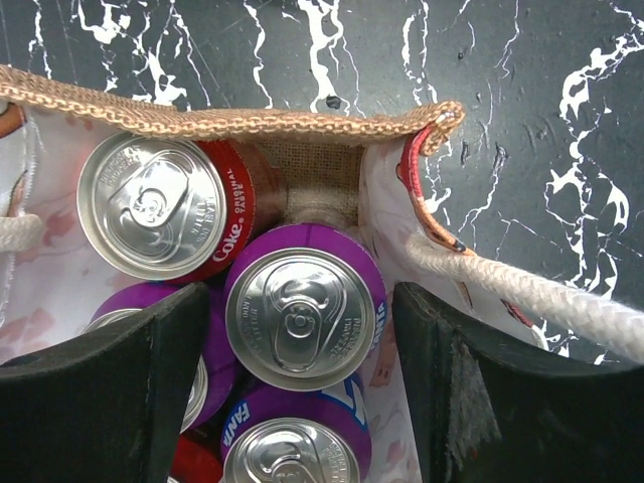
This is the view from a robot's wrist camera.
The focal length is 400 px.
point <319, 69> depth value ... 236 millimeters
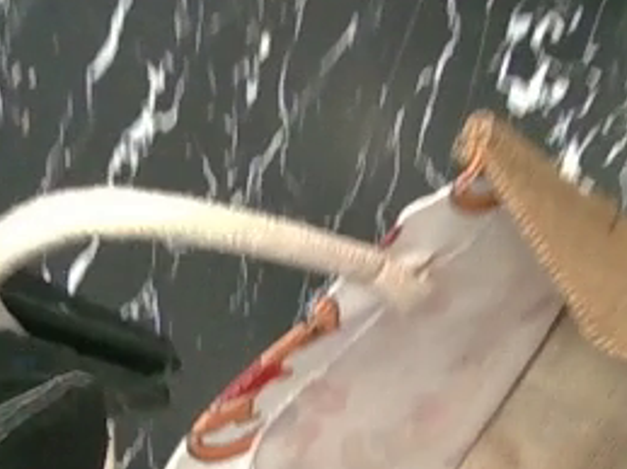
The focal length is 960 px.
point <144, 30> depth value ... 495 millimeters
